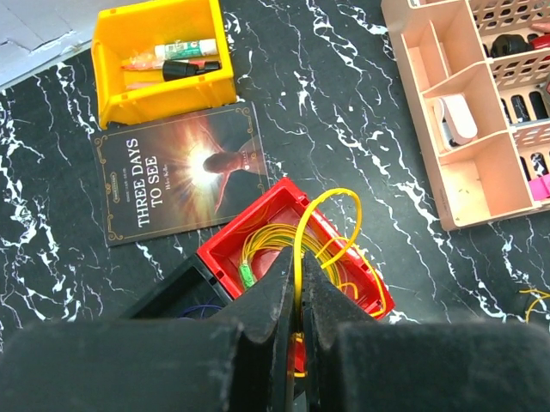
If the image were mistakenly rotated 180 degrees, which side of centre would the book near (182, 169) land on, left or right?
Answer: right
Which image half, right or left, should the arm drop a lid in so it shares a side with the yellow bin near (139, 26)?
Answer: left
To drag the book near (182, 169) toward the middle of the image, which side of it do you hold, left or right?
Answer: right
